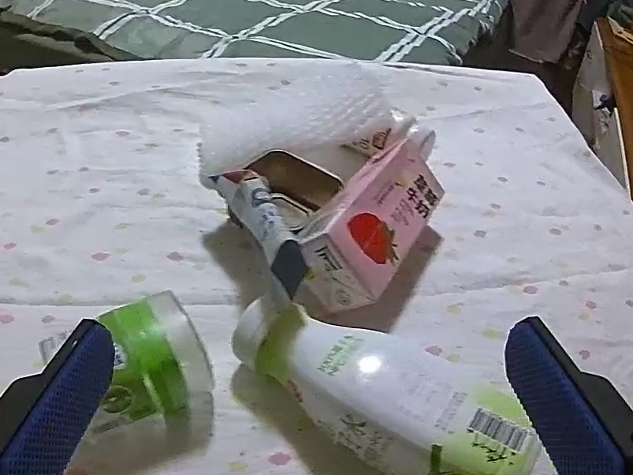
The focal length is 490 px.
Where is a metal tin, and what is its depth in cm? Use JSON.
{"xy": [300, 177], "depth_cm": 34.6}
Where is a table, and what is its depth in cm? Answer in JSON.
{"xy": [57, 188], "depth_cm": 33.7}
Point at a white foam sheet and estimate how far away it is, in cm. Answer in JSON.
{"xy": [300, 114], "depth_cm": 37.0}
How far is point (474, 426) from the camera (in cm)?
16.5
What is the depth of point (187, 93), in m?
0.441
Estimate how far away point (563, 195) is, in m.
0.388
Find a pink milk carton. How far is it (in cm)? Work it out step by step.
Position in the image: (371, 233)
Edges: (340, 192), (405, 257)
Span in pixels = √((405 - 340)² + (257 - 192)²) = 92 px
Physical span ≈ 5.4 cm
Depth = focal length × physical span / span in pixels = 490 × 5.4 / 92 = 28.8 cm
